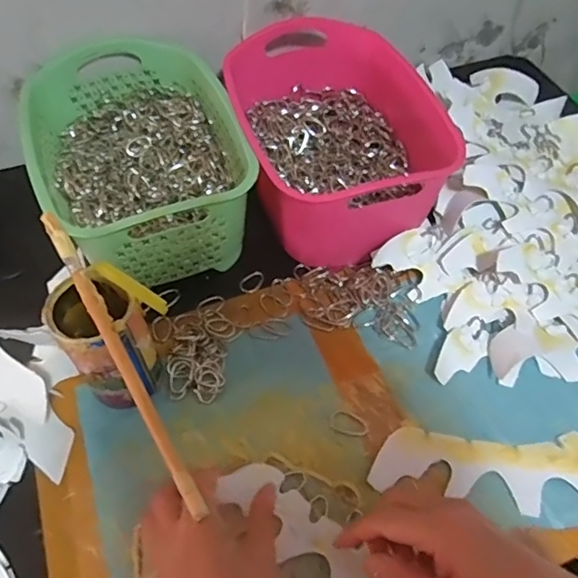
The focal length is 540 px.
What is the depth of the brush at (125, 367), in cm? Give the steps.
Opposite edges: (47, 213), (203, 518)
Real span parallel to the image plane ≈ 23.6 cm
Span in pixels = √((203 − 47)² + (518 − 213)²) = 343 px
Depth = focal length × real span / span in pixels = 540 × 23.6 / 343 = 37.2 cm
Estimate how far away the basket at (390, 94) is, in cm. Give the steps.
Opposite edges: (285, 19), (395, 235)
Real span parallel to the image plane ≈ 26.6 cm
Span in pixels = √((395 − 285)² + (235 − 19)²) = 242 px
Depth = focal length × real span / span in pixels = 540 × 26.6 / 242 = 59.4 cm
